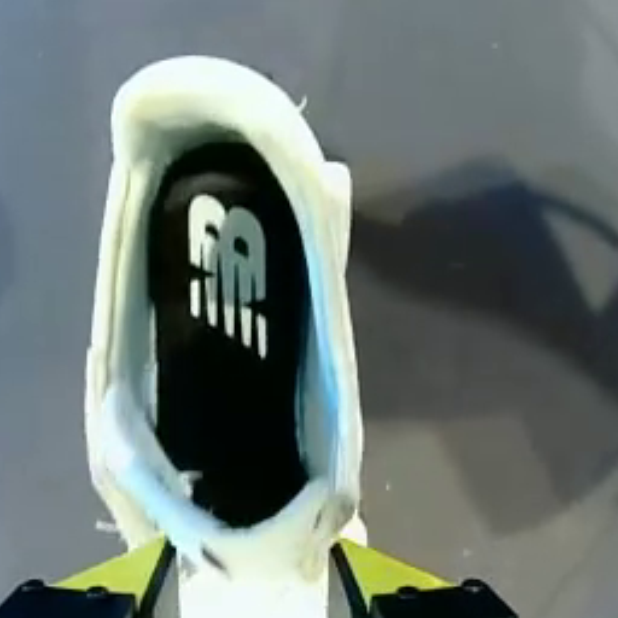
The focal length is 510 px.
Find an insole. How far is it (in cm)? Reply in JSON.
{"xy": [225, 245], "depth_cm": 18.7}
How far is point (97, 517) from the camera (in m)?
0.248
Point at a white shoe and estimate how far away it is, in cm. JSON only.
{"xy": [220, 382], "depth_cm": 19.5}
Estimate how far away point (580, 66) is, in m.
0.203
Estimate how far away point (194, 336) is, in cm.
19.4
